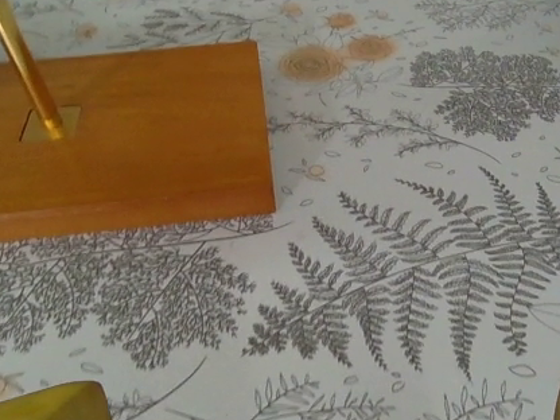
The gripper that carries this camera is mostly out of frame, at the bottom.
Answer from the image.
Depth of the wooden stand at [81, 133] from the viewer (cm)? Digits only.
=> 25.3
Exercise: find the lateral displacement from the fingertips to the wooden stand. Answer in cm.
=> 11.8 to the left
